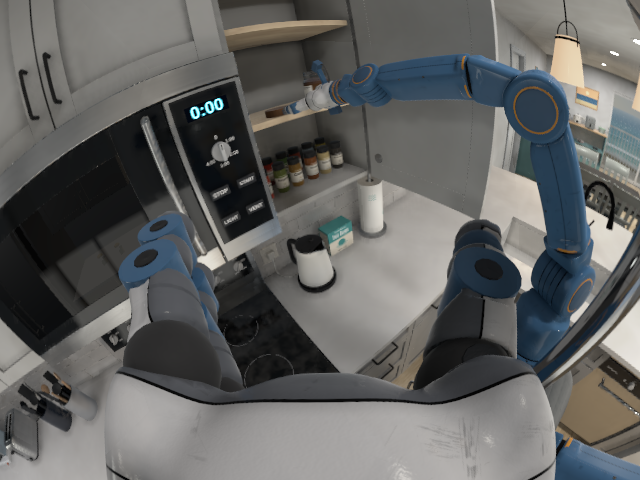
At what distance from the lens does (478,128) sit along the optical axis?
1.538 feet

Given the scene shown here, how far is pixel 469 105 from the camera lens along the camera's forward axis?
1.495 feet

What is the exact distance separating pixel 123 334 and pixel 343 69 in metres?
1.329

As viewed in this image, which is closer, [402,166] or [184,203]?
[184,203]

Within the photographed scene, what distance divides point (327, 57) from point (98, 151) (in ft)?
2.523

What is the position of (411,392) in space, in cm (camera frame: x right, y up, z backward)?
(1.6, -2.7, -3.7)

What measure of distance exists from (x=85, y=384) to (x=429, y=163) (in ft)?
5.990

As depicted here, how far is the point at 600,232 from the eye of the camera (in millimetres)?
956

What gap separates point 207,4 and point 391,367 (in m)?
1.598

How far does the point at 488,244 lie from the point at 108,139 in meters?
0.545

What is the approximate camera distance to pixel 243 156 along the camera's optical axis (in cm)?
50.9

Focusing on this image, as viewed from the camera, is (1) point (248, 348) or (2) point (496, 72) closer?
(2) point (496, 72)

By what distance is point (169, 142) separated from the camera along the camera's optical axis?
1.319ft

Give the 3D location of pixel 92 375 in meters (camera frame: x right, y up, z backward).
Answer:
(-1.176, -0.701, -0.791)

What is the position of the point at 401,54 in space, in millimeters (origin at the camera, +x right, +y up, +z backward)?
(214, 487, -516)

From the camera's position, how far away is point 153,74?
0.369m

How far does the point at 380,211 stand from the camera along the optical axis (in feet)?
4.151

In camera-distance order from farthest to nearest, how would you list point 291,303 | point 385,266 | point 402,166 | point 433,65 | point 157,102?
point 385,266, point 291,303, point 402,166, point 157,102, point 433,65

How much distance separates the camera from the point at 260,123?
60.4 centimetres

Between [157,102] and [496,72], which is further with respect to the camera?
[157,102]

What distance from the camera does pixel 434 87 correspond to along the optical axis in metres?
0.316

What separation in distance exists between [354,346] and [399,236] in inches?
26.41

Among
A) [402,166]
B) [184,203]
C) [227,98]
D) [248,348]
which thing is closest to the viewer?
[227,98]
